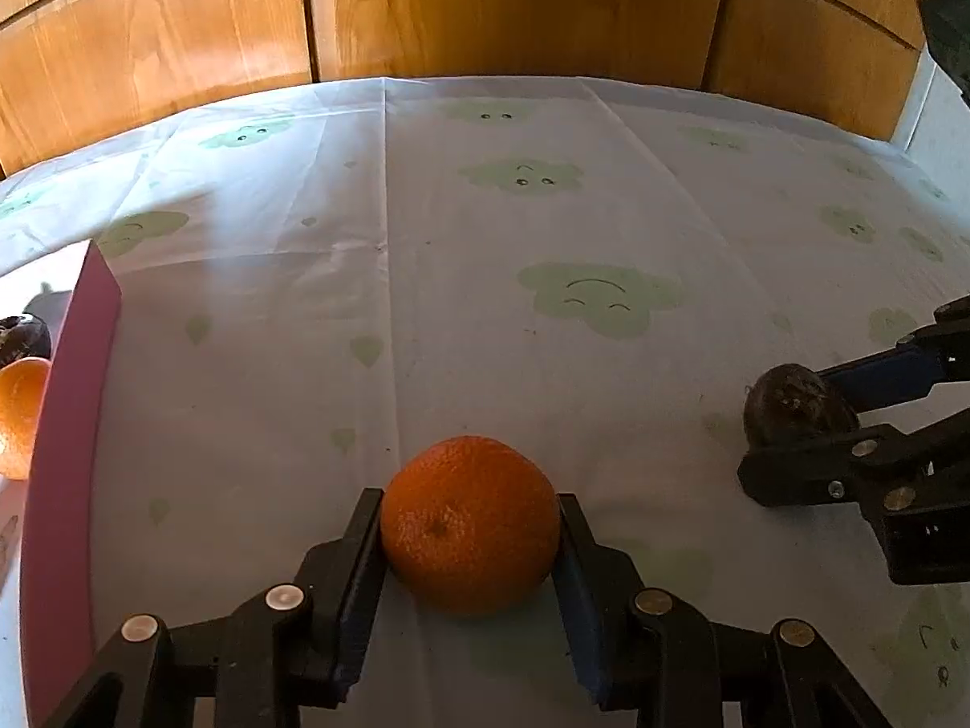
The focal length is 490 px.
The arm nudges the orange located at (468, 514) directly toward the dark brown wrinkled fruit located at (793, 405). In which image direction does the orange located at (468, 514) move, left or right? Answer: right
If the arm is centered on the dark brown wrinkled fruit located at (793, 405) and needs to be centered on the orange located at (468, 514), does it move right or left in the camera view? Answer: left
